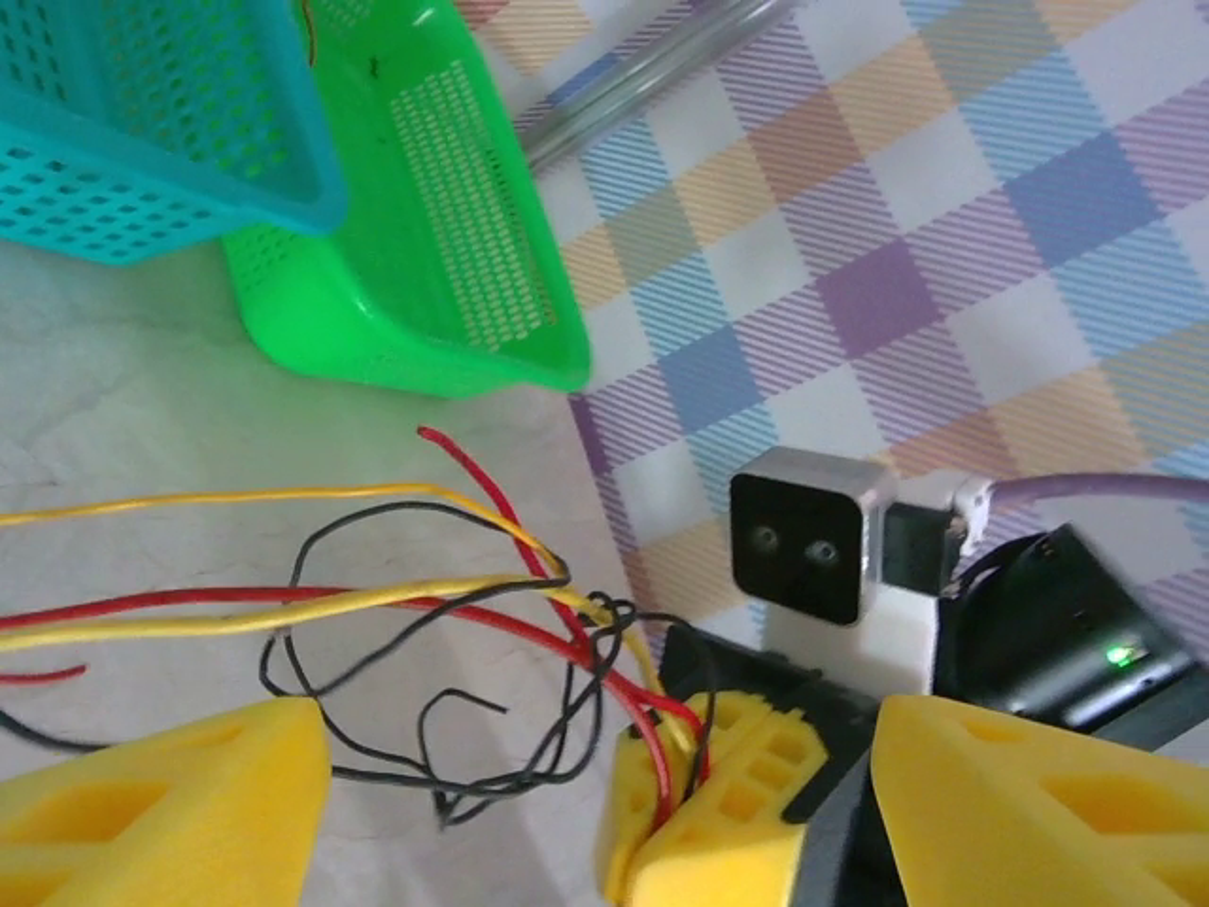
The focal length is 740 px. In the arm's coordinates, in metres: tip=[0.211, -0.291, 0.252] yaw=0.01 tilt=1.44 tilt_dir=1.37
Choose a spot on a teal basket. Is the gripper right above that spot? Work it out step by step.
Teal basket: at (161, 121)
Where the gripper would land: left of the image
Error right in the image ≈ -0.095 m, ignoring height (the point only appears right of the landing spot because of the viewpoint)
Error up in the image ≈ 0.316 m
Image right, in the arm's axes = (cos(yaw), sin(yaw)) = (cos(0.01), sin(0.01)) = (1.000, 0.010)
Image up, in the arm's axes = (-sin(yaw), cos(yaw)) = (-0.010, 1.000)
Move = error right × image right + error up × image up = -0.095 × (1.000, 0.010) + 0.316 × (-0.010, 1.000) = (-0.098, 0.315) m
Goal = tip + move = (0.211, -0.291) + (-0.098, 0.315) = (0.113, 0.024) m
Distance to move = √((-0.098)² + 0.315²) = 0.330 m
Lined up (within 0.02 m)? 0.330 ≥ 0.02, so no
